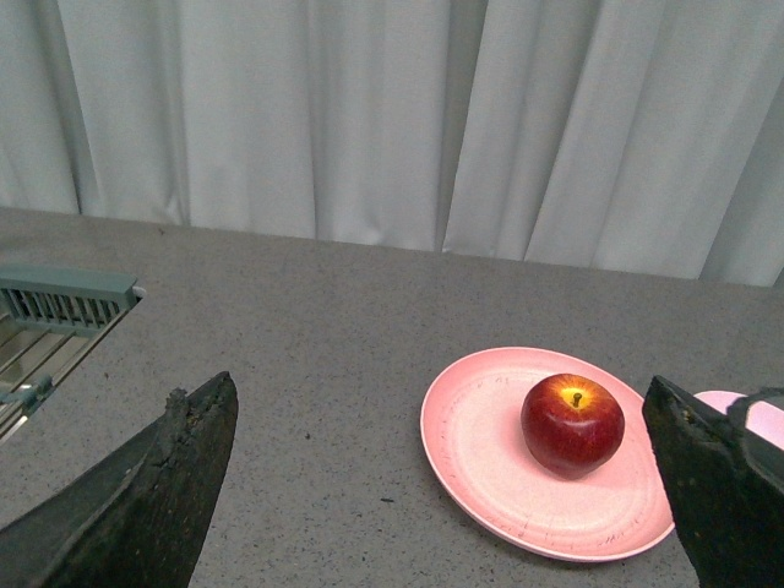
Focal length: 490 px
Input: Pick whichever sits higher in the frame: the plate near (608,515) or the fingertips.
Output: The fingertips are higher in the frame.
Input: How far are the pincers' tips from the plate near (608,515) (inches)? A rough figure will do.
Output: I'd put it at 14 in.
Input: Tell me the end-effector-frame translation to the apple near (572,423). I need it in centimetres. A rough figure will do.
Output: You'd move 13 cm to the right, 21 cm down and 20 cm forward.
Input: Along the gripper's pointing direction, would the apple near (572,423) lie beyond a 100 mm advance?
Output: yes
